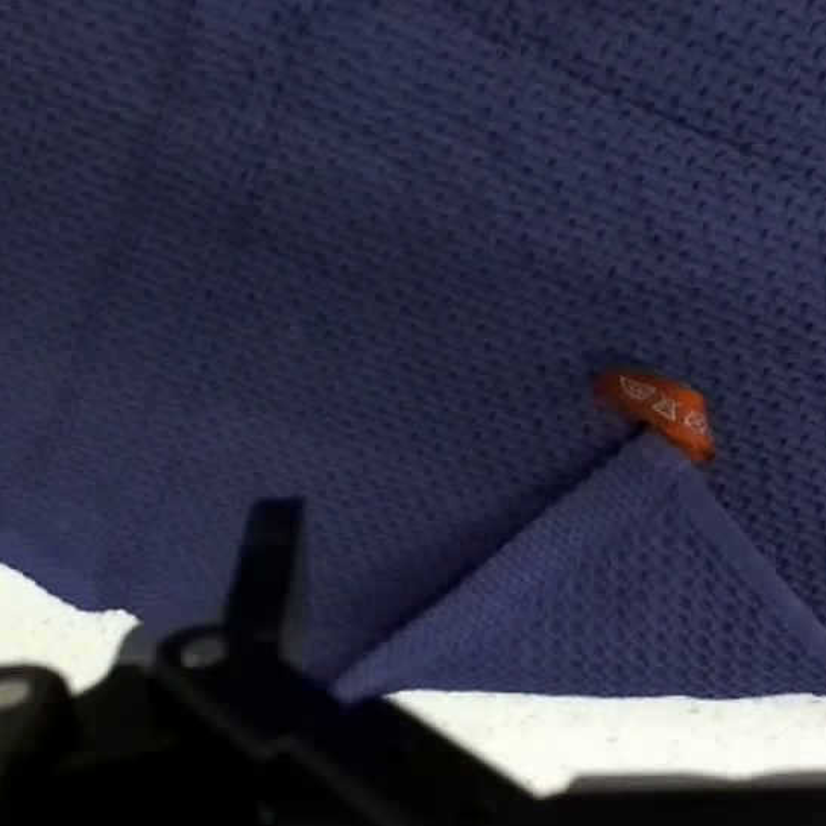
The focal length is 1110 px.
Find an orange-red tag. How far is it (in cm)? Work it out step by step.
Position in the image: (662, 412)
Edges: (608, 368), (715, 440)
Span in the image = sqrt((715 - 608)**2 + (440 - 368)**2) = 129 px
True span ~ 3.4 cm
Distance from the camera = focal length * true span / span in the image = 1110 * 3.4 / 129 = 29.3 cm
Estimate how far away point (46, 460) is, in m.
0.34
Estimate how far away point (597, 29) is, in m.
0.24
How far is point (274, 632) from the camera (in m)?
0.12
